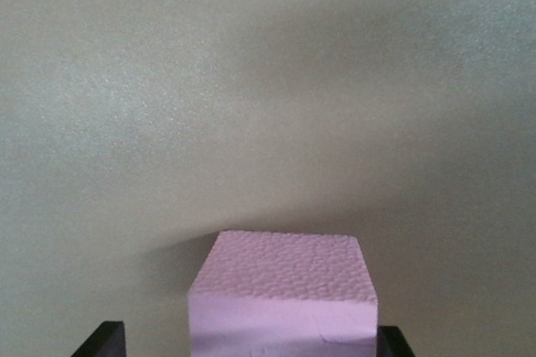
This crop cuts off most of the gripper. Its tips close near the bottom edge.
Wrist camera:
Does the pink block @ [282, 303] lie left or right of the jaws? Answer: Right, no doubt.
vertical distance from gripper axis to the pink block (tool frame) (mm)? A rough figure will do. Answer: Jog 28 millimetres up.
